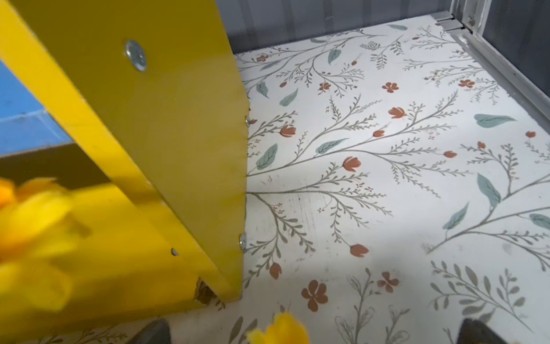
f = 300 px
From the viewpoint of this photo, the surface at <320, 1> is 0.404 m away.
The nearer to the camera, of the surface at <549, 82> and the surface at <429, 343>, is the surface at <429, 343>.
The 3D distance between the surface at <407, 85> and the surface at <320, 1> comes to 0.193 m.
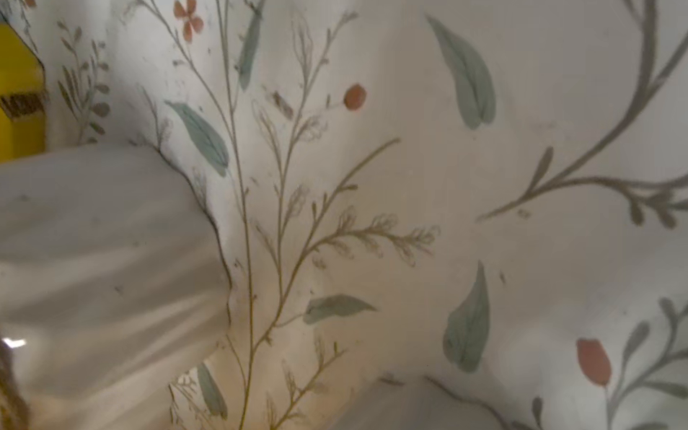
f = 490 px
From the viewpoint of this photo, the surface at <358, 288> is 0.152 m away.
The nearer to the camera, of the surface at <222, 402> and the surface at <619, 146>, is the surface at <619, 146>.
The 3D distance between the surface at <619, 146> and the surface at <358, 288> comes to 0.088 m.
